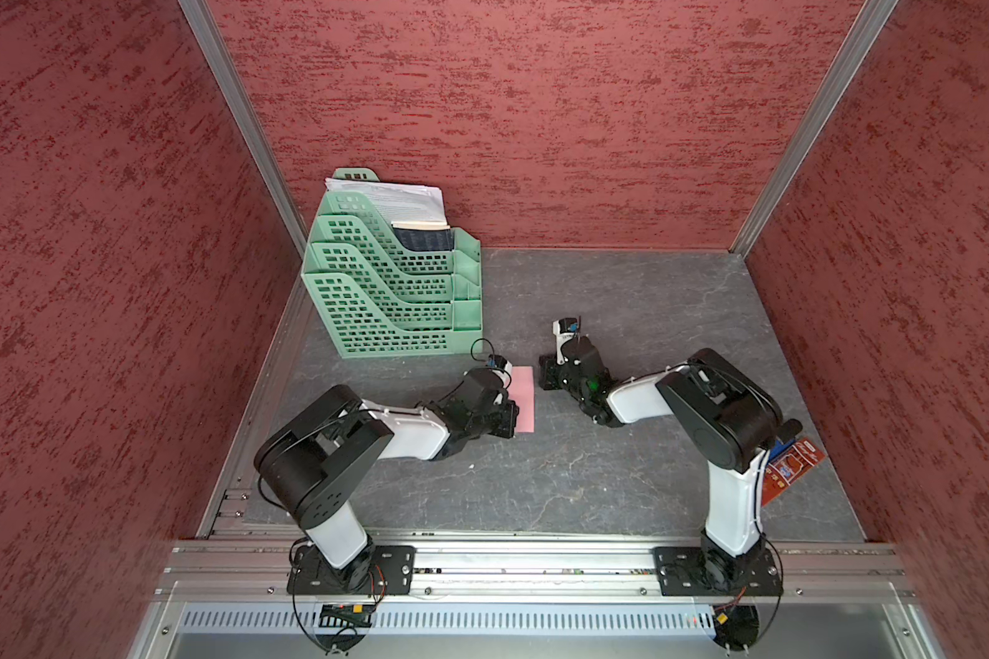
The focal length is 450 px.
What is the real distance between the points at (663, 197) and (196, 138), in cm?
102.4
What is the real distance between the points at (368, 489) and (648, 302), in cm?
76.1
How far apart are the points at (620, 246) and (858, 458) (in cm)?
68.9
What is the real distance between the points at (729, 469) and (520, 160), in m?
0.77
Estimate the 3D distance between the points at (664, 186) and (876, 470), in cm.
71.0
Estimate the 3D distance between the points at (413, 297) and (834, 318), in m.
0.92
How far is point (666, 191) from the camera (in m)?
1.12
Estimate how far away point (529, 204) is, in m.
1.15
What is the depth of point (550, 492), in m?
0.84
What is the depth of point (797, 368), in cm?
103.0
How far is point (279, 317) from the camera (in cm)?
114.1
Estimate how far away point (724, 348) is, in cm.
104.7
